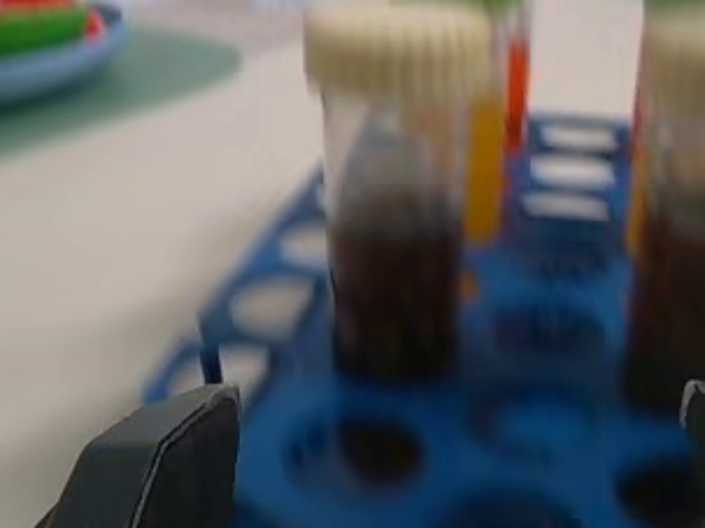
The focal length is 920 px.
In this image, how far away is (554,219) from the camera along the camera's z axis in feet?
0.875

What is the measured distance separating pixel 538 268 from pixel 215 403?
163 millimetres

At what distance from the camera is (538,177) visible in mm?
298

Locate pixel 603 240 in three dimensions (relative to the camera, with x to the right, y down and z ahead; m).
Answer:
(0.071, -0.006, 0.261)

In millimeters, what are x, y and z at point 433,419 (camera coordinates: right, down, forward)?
(17, 33, 189)

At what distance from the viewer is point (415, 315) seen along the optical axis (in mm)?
182

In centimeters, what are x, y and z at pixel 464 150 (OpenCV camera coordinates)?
(2.2, -2.2, 18.0)

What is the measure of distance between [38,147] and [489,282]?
308 mm

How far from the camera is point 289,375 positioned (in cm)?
20.0

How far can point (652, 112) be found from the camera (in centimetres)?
18.3

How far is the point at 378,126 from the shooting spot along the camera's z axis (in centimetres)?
16.9

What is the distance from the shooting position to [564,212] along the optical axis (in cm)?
27.4

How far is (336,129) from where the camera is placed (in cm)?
17.2

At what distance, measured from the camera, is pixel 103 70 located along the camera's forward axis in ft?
1.908
